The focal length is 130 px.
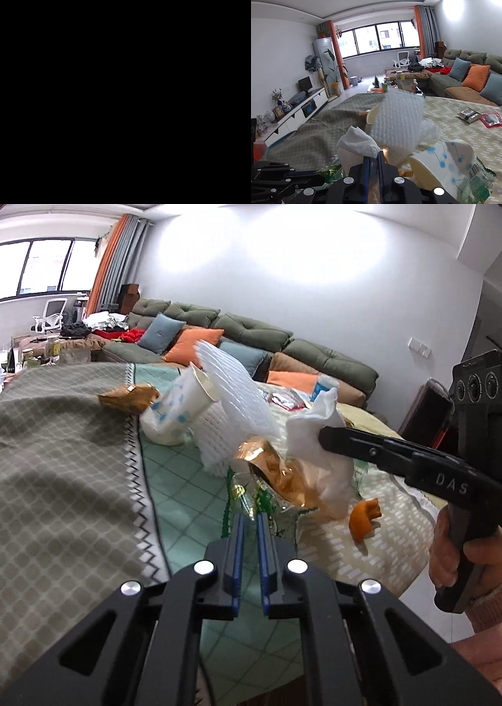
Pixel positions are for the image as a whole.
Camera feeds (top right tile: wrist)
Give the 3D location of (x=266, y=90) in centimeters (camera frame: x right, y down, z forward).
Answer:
(-178.6, -28.1, 155.7)

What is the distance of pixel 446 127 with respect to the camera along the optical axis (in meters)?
0.26

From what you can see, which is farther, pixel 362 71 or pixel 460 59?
pixel 362 71

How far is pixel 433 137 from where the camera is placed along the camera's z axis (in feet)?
0.69

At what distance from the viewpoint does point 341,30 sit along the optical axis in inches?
175.35

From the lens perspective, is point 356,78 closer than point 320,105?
No

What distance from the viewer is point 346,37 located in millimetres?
4645

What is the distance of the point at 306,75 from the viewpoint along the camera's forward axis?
2768mm

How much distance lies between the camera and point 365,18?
3.97 metres

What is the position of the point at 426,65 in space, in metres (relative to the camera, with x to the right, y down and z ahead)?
(1.103, -0.836, 2.656)

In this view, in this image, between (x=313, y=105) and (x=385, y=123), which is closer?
(x=385, y=123)

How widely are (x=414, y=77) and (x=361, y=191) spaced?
7.789ft

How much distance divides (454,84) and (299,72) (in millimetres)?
3003

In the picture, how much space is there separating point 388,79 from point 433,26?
8.625ft

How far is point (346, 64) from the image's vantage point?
191.63 inches

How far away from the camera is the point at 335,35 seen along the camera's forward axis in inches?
134.64

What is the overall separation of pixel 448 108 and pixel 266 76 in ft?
8.00
